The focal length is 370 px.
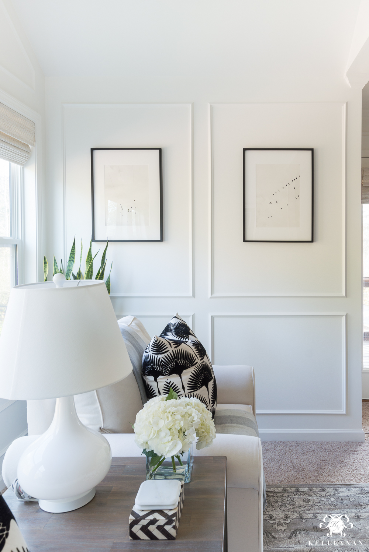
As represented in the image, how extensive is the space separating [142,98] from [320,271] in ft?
5.76

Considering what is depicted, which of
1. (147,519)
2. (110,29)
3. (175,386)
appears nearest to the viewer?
(147,519)

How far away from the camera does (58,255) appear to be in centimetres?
266

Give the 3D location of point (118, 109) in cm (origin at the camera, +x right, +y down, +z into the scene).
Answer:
(-47, -117, 258)

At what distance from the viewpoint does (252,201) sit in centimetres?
260

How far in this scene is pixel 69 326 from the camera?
2.64ft

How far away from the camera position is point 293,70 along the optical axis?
8.30 feet

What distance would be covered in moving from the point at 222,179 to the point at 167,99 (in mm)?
678

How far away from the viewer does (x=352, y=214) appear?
260 cm

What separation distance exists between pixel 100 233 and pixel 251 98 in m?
1.43

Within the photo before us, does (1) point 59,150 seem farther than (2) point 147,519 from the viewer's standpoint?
Yes

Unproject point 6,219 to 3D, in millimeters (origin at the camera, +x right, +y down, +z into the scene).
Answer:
(-1153, -367, 2369)

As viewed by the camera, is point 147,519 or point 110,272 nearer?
point 147,519

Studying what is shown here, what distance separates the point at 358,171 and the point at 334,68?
0.72 meters

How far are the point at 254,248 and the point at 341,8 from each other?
5.14 ft

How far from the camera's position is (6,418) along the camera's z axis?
2201 millimetres

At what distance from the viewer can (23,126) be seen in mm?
2318

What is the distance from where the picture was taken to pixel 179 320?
1759mm

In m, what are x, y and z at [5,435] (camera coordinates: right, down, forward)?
(-1.07, 0.95, 2.19)

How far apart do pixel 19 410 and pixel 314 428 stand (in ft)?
6.68

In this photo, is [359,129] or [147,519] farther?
[359,129]

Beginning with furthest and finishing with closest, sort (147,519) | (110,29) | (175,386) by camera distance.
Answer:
(110,29) → (175,386) → (147,519)

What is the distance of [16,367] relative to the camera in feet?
2.53
